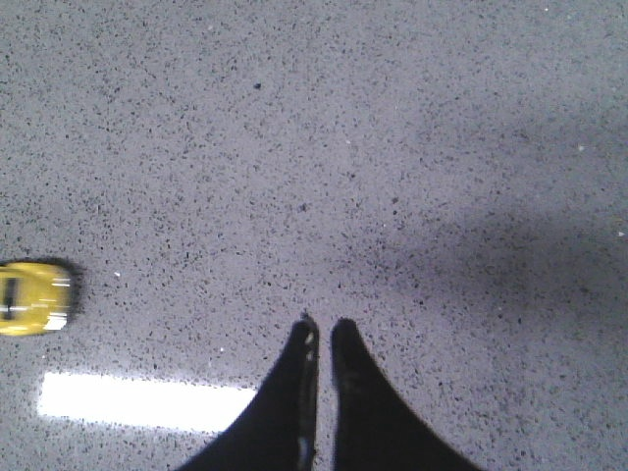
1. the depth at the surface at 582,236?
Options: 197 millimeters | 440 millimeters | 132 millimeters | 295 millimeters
295 millimeters
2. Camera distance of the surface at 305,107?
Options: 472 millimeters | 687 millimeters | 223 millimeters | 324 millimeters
324 millimeters
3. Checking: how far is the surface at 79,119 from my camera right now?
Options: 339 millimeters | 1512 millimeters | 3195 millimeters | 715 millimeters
339 millimeters
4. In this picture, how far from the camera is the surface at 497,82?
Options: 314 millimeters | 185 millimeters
314 millimeters
